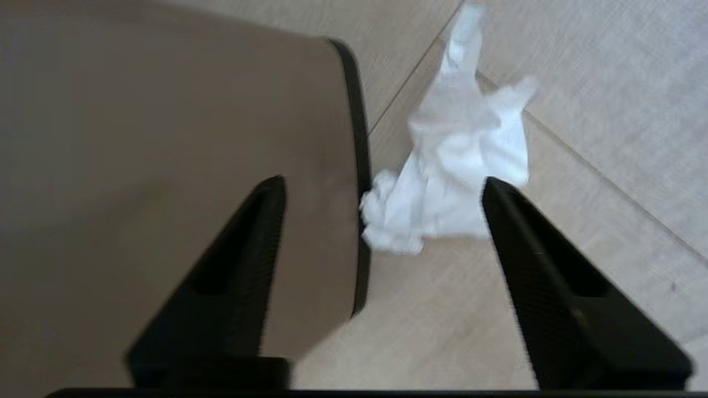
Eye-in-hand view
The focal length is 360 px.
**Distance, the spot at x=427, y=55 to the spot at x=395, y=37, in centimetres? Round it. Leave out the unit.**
3

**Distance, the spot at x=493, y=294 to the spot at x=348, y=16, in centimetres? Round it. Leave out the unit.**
25

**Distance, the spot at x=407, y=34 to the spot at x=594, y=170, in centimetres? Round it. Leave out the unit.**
16

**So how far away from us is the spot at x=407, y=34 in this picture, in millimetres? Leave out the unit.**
260

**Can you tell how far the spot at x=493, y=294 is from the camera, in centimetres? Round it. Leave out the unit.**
28

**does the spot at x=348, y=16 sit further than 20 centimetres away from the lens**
Yes

